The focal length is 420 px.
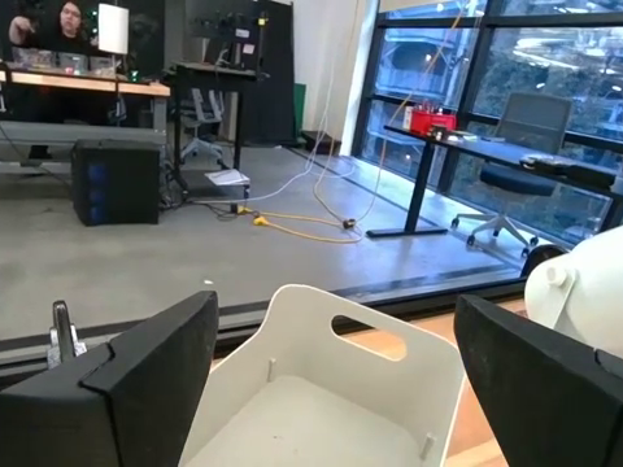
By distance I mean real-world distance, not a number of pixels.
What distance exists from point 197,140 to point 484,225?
259.2 cm

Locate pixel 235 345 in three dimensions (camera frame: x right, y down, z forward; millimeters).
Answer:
(-67, 98, 363)

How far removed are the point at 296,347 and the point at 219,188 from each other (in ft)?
10.828

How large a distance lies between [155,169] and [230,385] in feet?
8.400

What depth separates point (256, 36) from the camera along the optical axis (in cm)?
337.7

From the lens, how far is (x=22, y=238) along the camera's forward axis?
2.289 m

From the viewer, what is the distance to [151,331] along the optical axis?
0.078 m

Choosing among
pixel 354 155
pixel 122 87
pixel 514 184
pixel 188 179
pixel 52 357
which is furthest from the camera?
pixel 354 155

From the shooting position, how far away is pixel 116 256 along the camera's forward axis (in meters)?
2.257

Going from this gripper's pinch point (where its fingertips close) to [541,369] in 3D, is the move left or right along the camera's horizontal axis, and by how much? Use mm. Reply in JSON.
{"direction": "right", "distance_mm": 34}

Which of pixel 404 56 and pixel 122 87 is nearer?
pixel 122 87

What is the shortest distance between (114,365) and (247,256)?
8.051 ft

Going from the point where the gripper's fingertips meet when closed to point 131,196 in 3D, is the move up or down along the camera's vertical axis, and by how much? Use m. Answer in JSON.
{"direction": "up", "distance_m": 0.254}

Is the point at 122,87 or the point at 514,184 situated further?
the point at 514,184

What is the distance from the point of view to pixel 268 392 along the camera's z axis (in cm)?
32.3

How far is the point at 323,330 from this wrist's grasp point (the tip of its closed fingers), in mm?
220

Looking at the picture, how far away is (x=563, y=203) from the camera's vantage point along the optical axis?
335.4cm

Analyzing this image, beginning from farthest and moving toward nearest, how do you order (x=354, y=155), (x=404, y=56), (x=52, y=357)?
(x=354, y=155) > (x=404, y=56) > (x=52, y=357)

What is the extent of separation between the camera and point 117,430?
59 mm

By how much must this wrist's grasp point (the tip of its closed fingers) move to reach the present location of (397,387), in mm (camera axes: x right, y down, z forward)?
(56, 92, 197)

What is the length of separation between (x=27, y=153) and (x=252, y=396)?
335.2cm

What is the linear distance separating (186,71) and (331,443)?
10.795 feet

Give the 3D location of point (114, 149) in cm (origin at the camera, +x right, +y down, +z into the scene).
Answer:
(-116.7, -49.6, 243.9)

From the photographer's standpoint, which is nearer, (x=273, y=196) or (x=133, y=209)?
(x=133, y=209)

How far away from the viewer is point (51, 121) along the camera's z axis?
2.636 metres

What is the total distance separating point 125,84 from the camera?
7.723 feet

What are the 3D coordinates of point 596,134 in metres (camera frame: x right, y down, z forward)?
(2.187, -0.764, 3.295)
